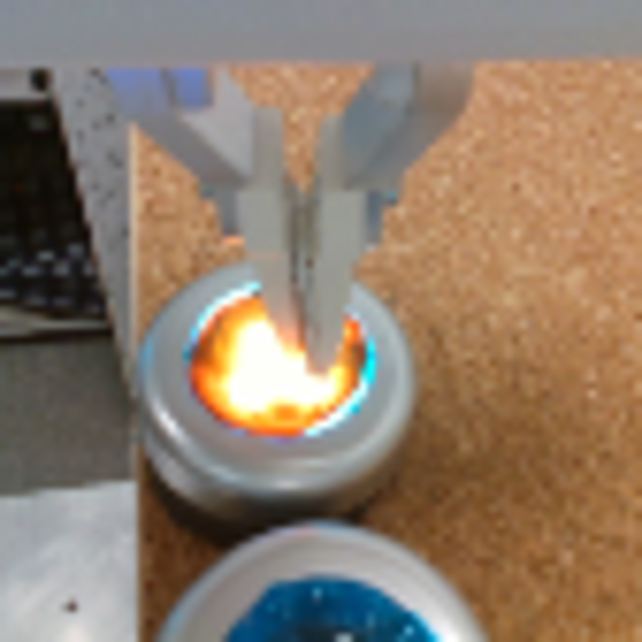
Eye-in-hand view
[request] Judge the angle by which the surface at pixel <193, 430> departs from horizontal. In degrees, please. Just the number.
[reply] 22
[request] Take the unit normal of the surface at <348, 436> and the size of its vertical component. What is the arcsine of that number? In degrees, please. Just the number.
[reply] 58
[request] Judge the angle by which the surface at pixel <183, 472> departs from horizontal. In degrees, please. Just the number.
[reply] 76
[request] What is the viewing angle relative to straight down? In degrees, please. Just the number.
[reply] 36
